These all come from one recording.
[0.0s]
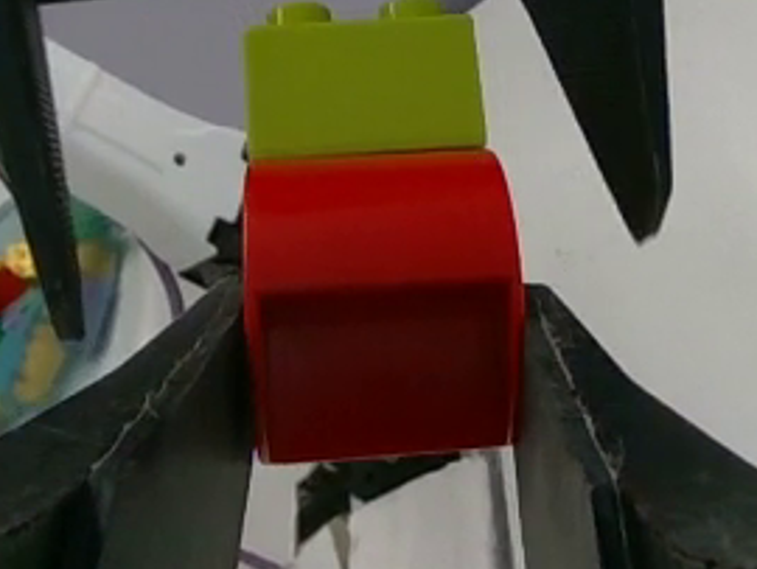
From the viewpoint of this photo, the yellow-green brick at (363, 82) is 14.5 centimeters away.
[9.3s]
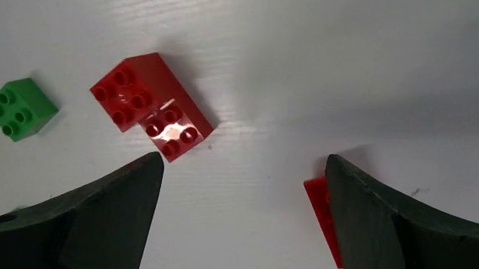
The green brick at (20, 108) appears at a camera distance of 22.3 centimeters.
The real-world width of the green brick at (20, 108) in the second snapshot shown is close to 3.7 centimeters.
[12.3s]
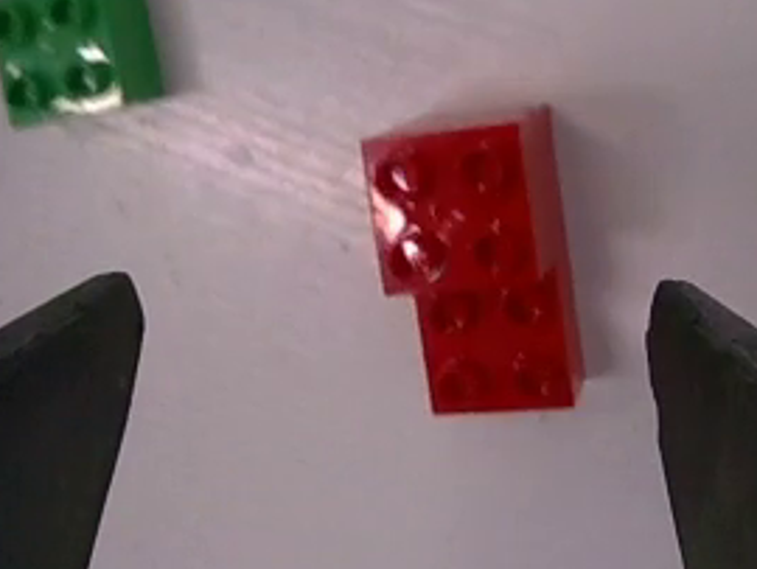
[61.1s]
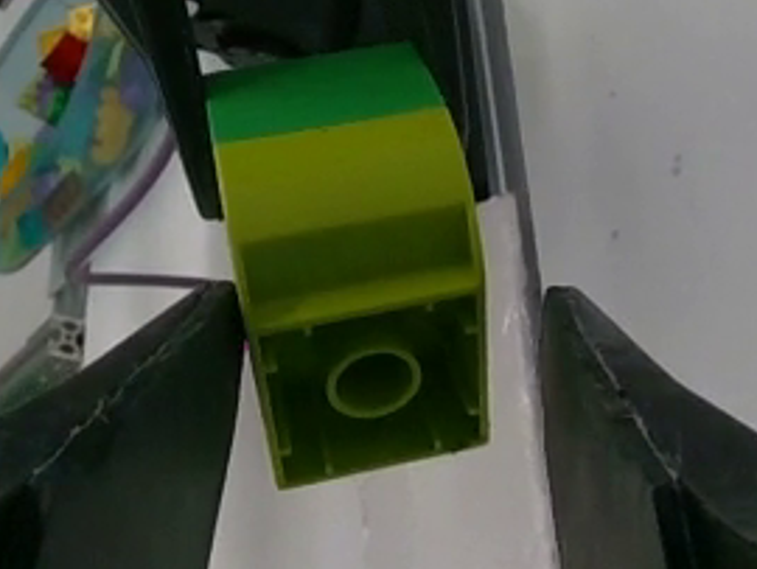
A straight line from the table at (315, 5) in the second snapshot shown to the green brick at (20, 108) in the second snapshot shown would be 20.5 centimeters long.
